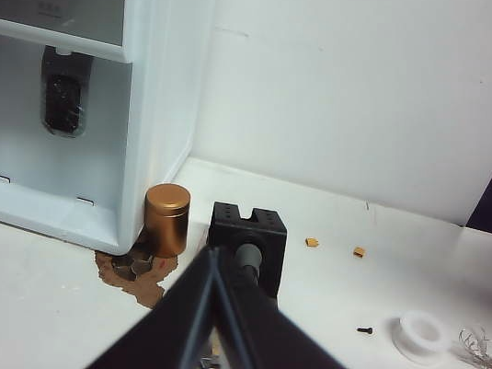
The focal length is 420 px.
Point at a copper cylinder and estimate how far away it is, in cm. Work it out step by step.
Position in the image: (166, 199)
Edge pixels: (164, 257), (168, 184)
Size in the image = √((168 − 164)² + (257 − 184)²) = 73 px
True size ≈ 7.6 cm
Distance from the camera = focal length × true size ÷ size in the image = 420 × 7.6 ÷ 73 = 43.7 cm
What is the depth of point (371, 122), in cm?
56.8
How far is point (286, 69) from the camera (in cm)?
56.3
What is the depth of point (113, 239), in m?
0.426
